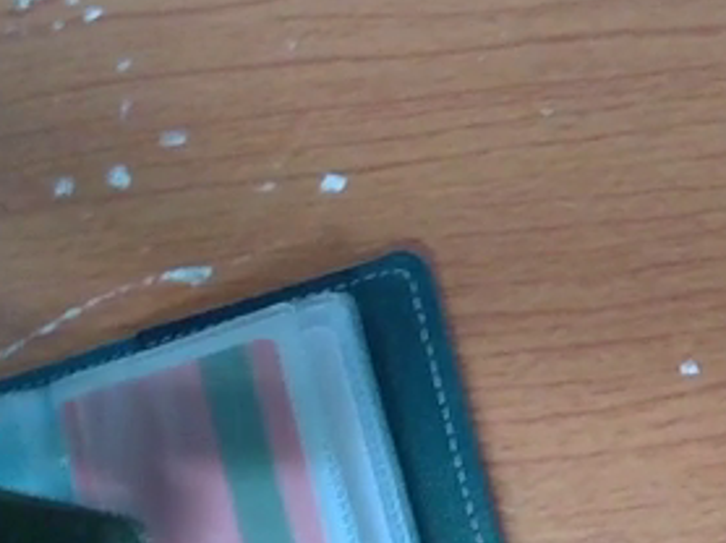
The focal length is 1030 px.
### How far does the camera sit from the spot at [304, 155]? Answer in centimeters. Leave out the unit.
20.3

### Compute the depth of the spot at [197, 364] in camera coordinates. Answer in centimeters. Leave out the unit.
19.3

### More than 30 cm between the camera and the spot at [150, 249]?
No.

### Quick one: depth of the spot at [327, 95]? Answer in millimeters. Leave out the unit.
203

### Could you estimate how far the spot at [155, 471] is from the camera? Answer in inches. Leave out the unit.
7.7

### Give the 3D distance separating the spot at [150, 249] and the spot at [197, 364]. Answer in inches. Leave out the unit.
1.2

